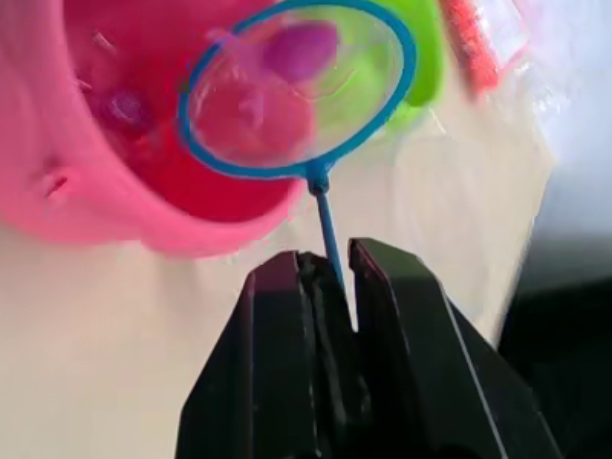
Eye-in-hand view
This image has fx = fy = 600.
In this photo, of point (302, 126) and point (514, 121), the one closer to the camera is point (302, 126).
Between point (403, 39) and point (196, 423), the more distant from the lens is point (403, 39).
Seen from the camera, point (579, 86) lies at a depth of 0.692 m.
